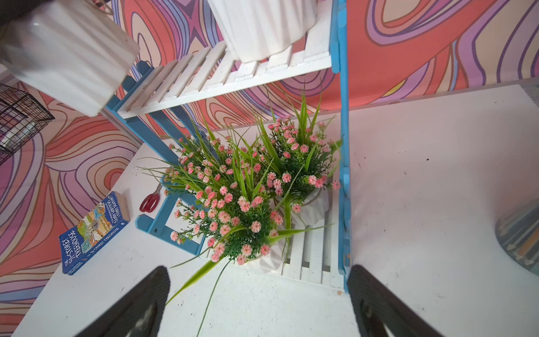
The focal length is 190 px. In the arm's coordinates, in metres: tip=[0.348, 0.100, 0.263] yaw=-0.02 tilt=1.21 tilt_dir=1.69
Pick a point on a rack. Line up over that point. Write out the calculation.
Rack: pixel (163, 89)
Where the gripper would land: (320, 322)
Offset right in the picture ≈ -0.120 m
Offset up in the picture ≈ 0.202 m
Picture right, in the arm's axes = (cos(yaw), sin(yaw)) = (cos(-0.02), sin(-0.02)) = (1.000, -0.020)
Picture up, in the arm's axes = (-sin(yaw), cos(yaw)) = (0.020, 1.000)
Move = offset right × picture right + offset up × picture up = -0.120 × (1.000, -0.020) + 0.202 × (0.020, 1.000) = (-0.116, 0.204) m
Goal = tip + move = (0.348, 0.100) + (-0.116, 0.204) = (0.232, 0.304) m
Distance to move = √((-0.116)² + 0.204²) = 0.235 m
Lined up before the move (within 0.02 m)? 0.235 ≥ 0.02, so no
